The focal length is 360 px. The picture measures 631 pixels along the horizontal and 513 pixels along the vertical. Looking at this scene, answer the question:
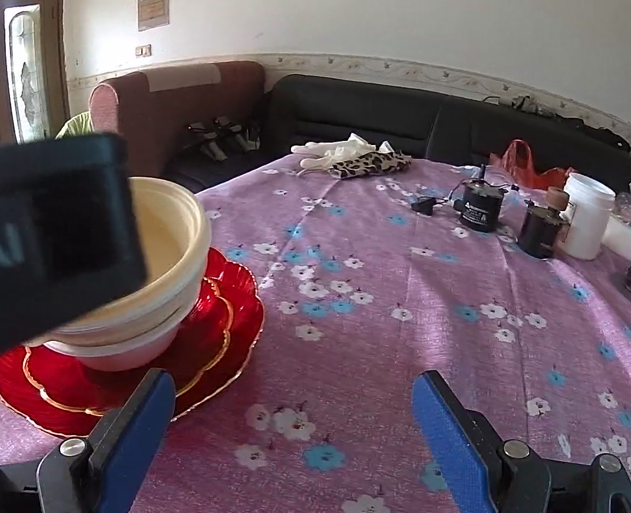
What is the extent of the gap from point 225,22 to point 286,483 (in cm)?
228.7

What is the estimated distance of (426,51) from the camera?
1496 mm

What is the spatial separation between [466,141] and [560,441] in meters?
1.40

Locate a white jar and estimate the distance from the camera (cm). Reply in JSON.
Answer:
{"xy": [587, 216], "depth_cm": 40.0}

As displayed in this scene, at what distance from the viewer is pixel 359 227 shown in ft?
1.48

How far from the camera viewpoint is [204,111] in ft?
4.83

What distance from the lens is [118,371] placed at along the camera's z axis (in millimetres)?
212

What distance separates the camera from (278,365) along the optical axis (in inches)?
9.92

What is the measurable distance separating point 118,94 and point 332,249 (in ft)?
3.73

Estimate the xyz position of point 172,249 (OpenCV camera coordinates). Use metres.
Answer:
(-0.103, -0.006, 0.249)

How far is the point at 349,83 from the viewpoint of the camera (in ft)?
5.22

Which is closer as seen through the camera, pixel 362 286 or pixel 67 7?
pixel 362 286

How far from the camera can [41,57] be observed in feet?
6.82

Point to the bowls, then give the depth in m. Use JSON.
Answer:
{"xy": [175, 246], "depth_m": 0.249}

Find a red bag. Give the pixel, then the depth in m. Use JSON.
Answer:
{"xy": [528, 169], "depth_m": 1.024}

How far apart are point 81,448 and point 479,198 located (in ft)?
1.63

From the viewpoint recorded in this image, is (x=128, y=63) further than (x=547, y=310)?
Yes

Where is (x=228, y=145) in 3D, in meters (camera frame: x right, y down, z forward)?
(-0.368, -0.480, 1.477)

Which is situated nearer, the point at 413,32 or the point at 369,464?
the point at 369,464

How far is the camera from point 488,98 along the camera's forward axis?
1.48 metres

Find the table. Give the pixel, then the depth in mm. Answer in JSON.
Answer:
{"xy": [357, 293], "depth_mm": 336}
